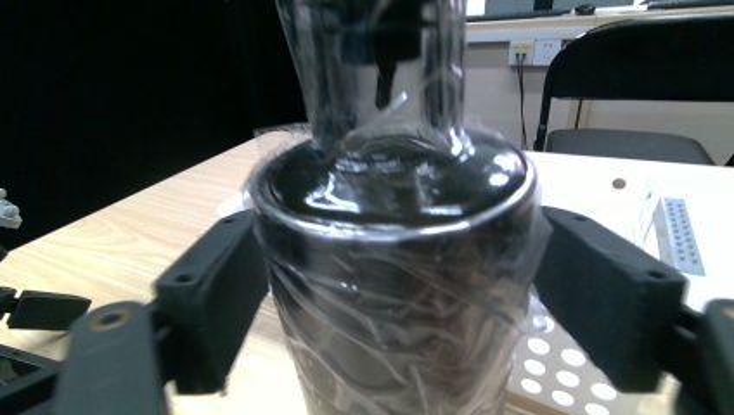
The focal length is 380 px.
Query: Find the distance between the basket at (553, 363) and the camera. Give it in cm.
Result: 17.0
Query: Is the point at (222, 146) located more distant from the camera compared to the point at (729, 275)?
Result: Yes.
Query: i need the depth for the point at (632, 165)
Give it in cm.
Result: 44.3
